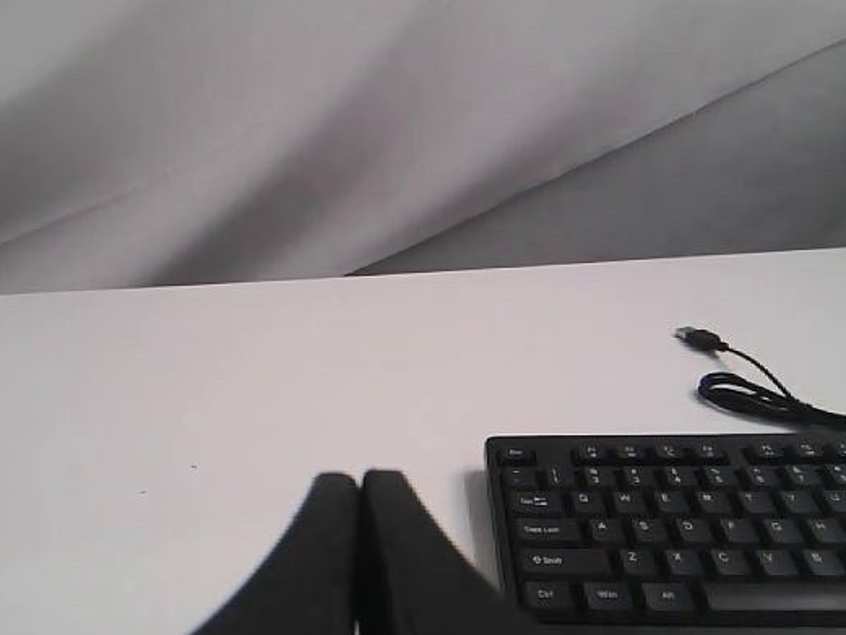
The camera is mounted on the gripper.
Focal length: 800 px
Question: Give the horizontal offset in the image from the fingertips to the keyboard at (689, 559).
[A] 14 centimeters left [B] 14 centimeters right
Answer: [B]

